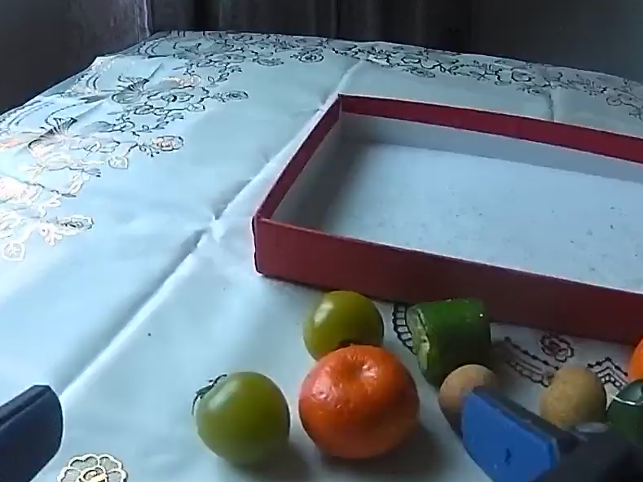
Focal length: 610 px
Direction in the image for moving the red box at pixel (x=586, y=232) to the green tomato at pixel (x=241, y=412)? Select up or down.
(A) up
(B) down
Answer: B
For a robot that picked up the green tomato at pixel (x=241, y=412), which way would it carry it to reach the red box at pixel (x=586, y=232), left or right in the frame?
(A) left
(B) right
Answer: B
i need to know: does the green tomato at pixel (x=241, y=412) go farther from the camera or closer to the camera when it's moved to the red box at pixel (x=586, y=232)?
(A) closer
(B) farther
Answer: B
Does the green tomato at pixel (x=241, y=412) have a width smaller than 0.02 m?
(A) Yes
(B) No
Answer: B
